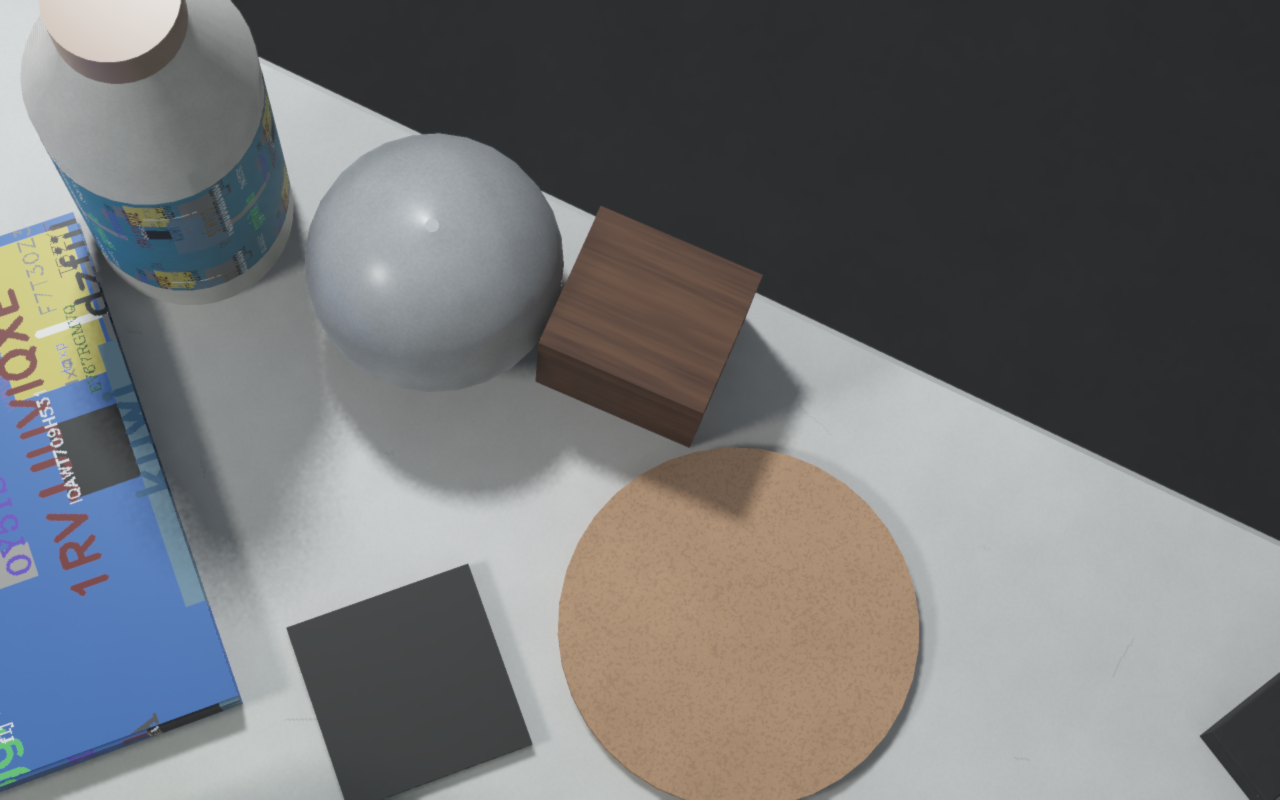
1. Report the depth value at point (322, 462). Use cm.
64.5 cm
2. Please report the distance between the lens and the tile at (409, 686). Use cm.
62.9 cm
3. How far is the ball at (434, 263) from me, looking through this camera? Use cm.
59.2 cm
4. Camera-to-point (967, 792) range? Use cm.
63.6 cm
